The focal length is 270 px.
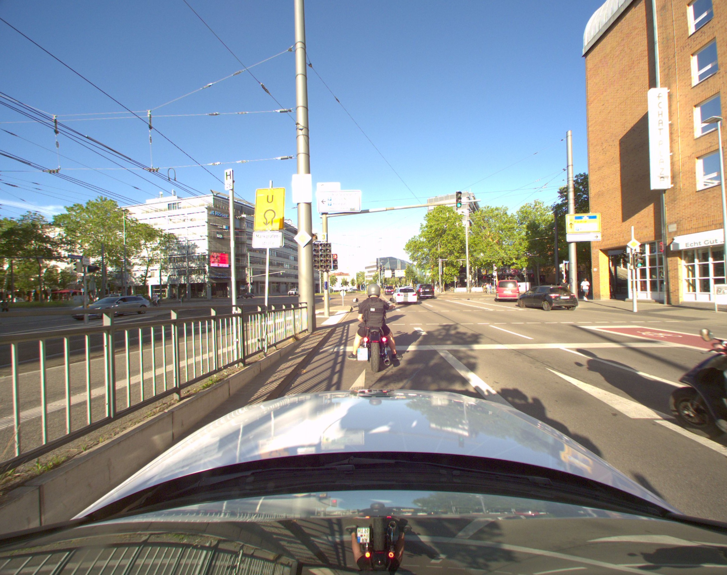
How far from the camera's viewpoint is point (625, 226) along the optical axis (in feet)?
61.5

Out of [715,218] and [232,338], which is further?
[715,218]

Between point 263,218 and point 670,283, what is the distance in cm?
2236

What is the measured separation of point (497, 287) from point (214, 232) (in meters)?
64.9

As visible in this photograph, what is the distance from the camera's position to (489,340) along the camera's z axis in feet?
24.8

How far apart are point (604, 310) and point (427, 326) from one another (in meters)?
12.4

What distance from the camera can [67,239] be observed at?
4196 cm

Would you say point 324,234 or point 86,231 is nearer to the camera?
point 324,234

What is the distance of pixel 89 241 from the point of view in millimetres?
48928

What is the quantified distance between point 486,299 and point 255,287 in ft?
219

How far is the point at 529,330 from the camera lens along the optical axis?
9.08 metres

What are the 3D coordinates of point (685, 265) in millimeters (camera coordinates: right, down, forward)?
(17887, -1125, 15362)

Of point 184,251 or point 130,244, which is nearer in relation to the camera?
point 130,244

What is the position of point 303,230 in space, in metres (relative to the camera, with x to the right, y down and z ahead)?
(-2.12, -1.79, 8.84)

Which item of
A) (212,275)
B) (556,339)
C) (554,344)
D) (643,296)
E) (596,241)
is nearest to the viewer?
(554,344)

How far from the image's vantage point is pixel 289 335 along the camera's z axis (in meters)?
6.89

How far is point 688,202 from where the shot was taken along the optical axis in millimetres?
14873

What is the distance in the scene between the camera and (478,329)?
9710 mm

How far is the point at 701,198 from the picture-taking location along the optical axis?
1429cm

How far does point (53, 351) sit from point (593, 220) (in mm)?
23699

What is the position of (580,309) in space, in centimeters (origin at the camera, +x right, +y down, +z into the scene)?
(1294, 142, 1661)

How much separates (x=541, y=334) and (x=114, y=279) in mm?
92229

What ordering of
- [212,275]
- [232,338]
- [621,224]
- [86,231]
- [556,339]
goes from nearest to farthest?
[232,338], [556,339], [621,224], [86,231], [212,275]
